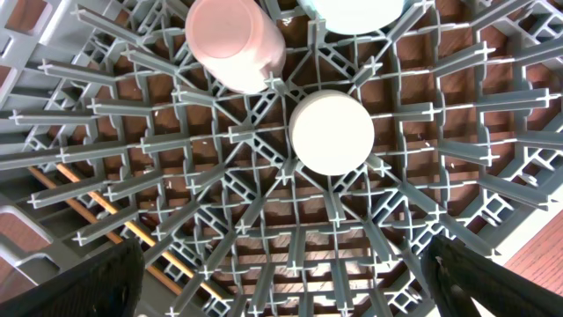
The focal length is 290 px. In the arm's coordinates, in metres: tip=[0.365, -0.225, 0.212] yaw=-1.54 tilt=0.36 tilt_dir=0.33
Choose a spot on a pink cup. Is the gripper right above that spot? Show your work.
Pink cup: pixel (233, 35)
Going straight down, the gripper lands at: (302, 173)
Error right in the picture ≈ -0.044 m
Error up in the picture ≈ 0.109 m
Picture right, in the arm's axes = (cos(yaw), sin(yaw)) = (cos(-1.54), sin(-1.54)) = (0.031, -1.000)
Picture up, in the arm's axes = (-sin(yaw), cos(yaw)) = (1.000, 0.031)
Move = error right × picture right + error up × picture up = -0.044 × (0.031, -1.000) + 0.109 × (1.000, 0.031) = (0.108, 0.047) m
Target = tip + move = (0.365, -0.225) + (0.108, 0.047) = (0.473, -0.178) m
Distance to move = √(0.108² + 0.047²) = 0.118 m
Lined up (within 0.02 m)? 0.118 ≥ 0.02, so no
